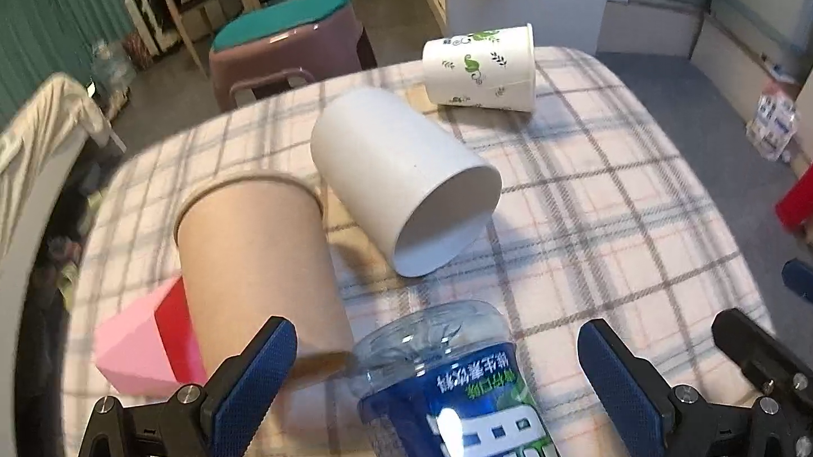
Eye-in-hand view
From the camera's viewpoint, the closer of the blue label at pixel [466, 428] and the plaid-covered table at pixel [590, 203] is the blue label.
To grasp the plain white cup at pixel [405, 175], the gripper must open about 6.6 cm.
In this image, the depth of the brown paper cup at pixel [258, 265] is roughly 12.7 cm.
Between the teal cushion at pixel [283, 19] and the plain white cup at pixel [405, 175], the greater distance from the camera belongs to the teal cushion.
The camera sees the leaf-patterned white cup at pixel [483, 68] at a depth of 22.3 cm.
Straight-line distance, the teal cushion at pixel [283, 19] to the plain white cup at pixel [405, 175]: 64.1 cm.
